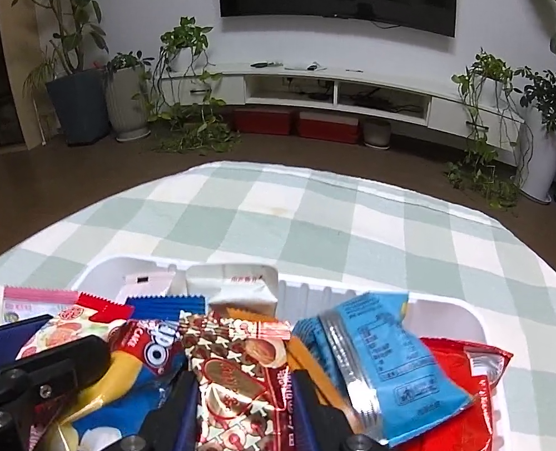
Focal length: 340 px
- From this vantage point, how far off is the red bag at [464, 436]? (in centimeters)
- 10.9 cm
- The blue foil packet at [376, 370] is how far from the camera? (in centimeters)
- 12.7 cm
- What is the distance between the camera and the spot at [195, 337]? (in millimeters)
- 126 mm
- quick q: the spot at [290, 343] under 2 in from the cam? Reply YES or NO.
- NO
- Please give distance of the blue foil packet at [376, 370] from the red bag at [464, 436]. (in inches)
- 2.1 in
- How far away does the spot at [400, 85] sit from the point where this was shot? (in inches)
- 62.8 in
